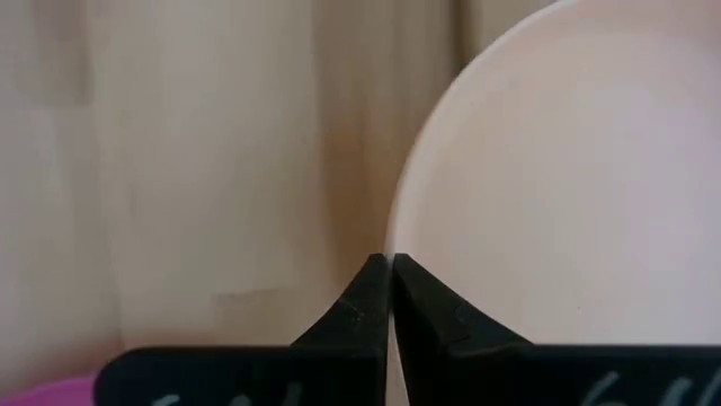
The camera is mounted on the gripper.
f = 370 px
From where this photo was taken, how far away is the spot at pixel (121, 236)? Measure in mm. 184 millimeters
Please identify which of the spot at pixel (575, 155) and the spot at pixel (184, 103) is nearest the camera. The spot at pixel (575, 155)
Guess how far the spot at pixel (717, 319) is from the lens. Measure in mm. 149 millimeters
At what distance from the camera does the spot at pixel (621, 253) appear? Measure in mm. 145 millimeters
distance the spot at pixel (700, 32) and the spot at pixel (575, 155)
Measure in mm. 63 millimeters
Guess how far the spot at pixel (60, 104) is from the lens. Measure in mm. 173 millimeters
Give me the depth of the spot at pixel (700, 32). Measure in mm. 132 millimeters
